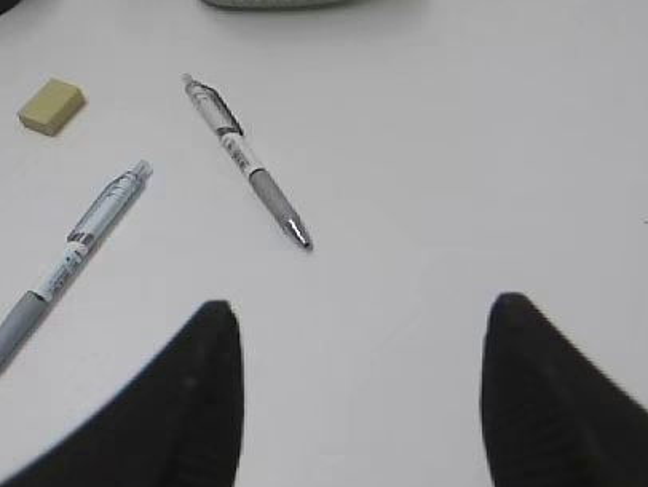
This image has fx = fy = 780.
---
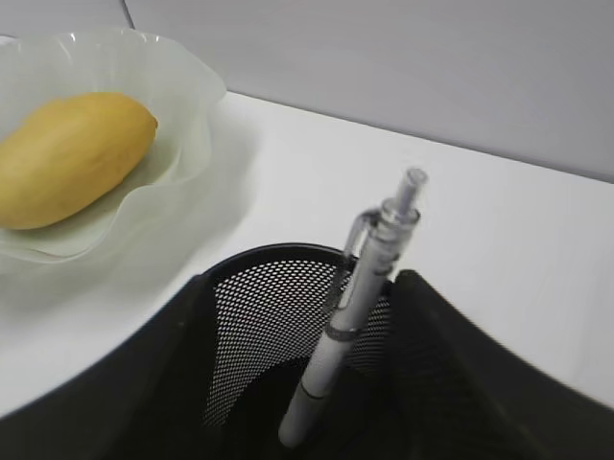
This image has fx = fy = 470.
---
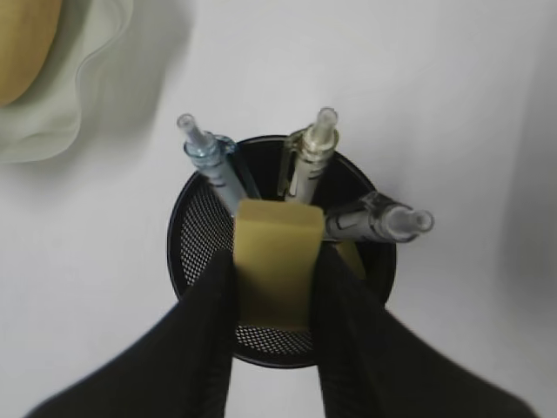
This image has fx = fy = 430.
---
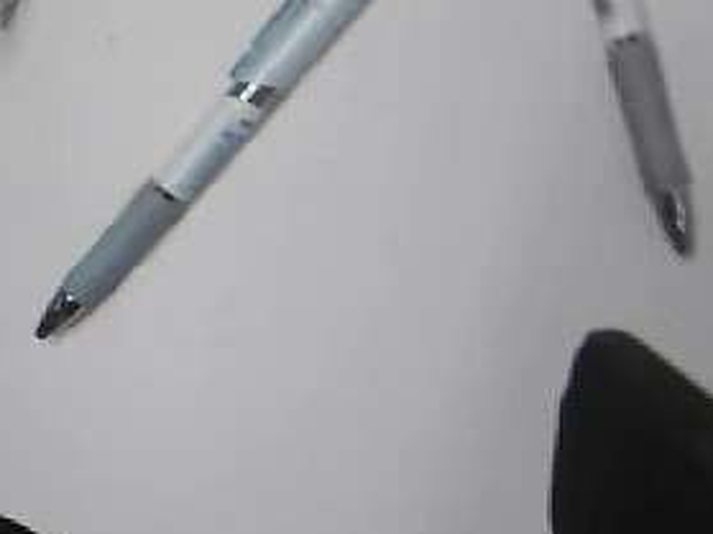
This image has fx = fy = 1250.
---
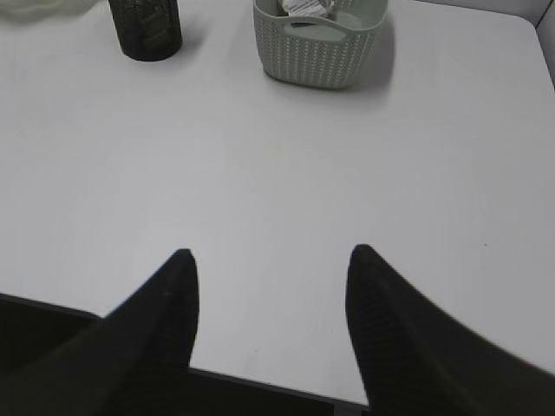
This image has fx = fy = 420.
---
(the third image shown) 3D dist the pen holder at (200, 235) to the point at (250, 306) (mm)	72
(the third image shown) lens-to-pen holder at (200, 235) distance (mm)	181
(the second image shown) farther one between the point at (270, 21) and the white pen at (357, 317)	point at (270, 21)
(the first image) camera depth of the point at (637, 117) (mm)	438
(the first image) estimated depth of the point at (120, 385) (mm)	369
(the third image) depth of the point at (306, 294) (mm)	112
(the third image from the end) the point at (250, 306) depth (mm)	114
